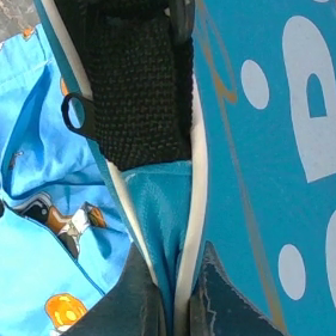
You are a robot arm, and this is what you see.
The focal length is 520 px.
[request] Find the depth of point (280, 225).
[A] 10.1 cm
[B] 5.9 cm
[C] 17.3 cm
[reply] C
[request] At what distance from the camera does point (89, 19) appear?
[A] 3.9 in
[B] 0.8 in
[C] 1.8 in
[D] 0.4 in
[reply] A
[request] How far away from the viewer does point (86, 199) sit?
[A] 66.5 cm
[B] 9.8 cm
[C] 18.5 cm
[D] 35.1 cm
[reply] D
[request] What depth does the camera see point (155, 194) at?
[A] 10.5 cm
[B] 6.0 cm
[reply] A
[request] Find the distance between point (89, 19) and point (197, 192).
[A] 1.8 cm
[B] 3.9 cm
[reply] B
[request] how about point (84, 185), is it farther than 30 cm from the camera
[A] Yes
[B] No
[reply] A
